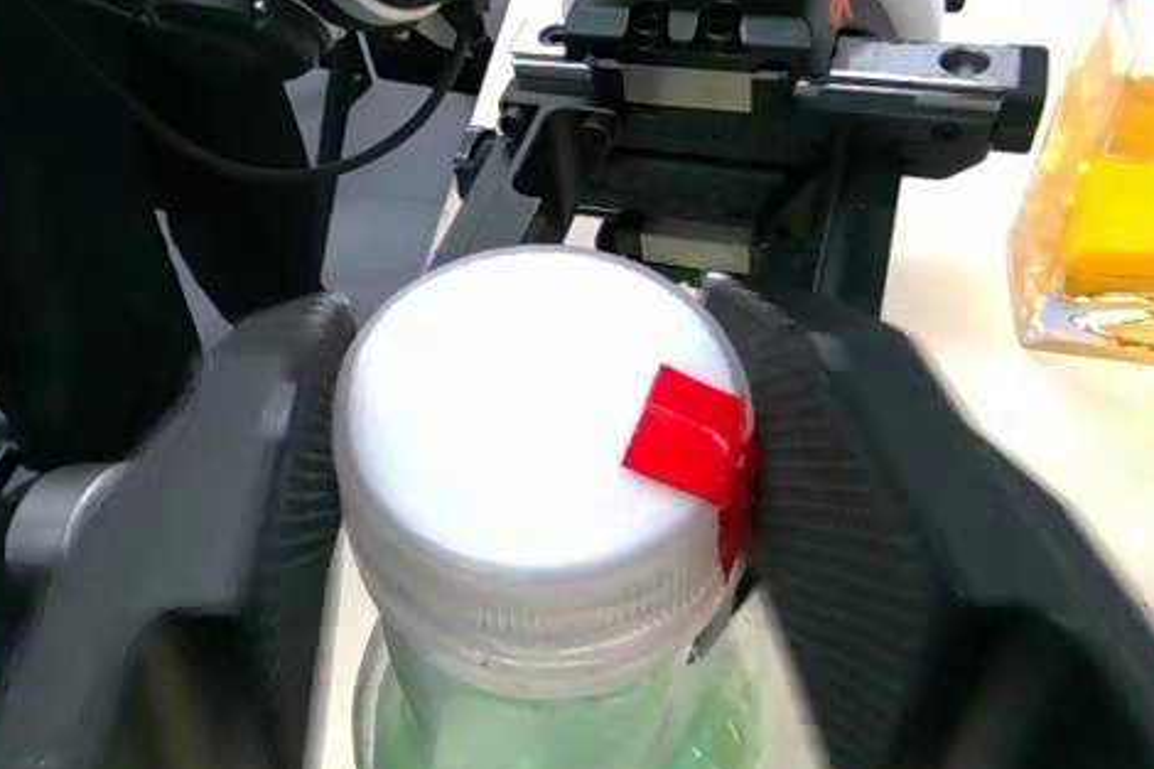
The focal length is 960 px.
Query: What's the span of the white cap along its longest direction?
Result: 1.6 inches
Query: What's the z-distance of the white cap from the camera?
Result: 2.8 inches
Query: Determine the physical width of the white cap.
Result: 1.1 inches
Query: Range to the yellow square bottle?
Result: 11.0 inches
